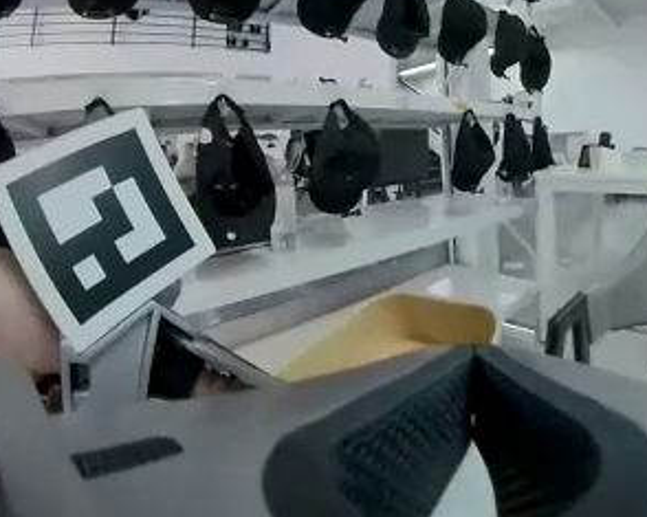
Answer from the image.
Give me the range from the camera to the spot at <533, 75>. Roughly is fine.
Depth: 39 in.

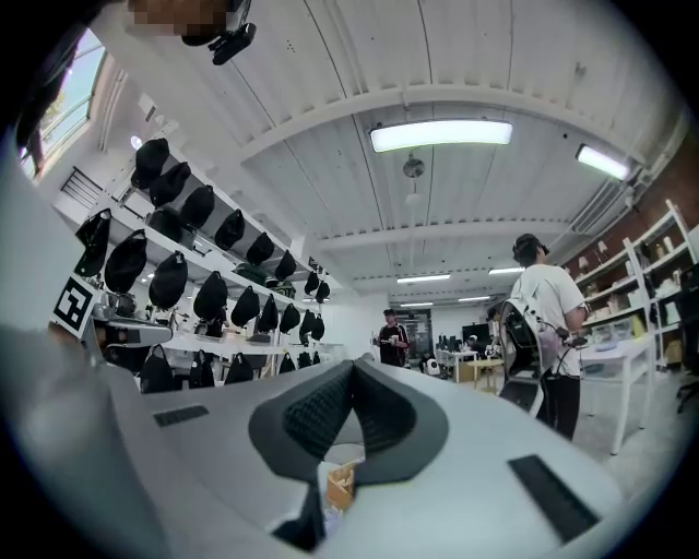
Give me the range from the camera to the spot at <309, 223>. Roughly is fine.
Depth: 101 in.

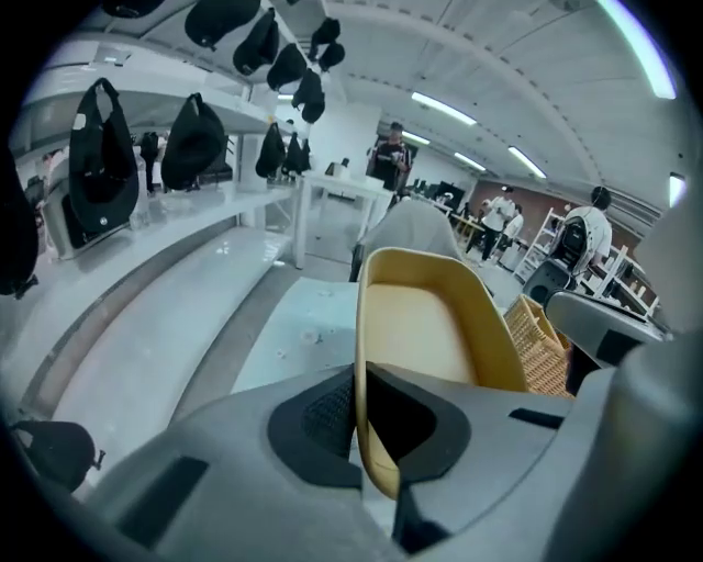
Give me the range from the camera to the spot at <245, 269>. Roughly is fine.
Depth: 36 in.

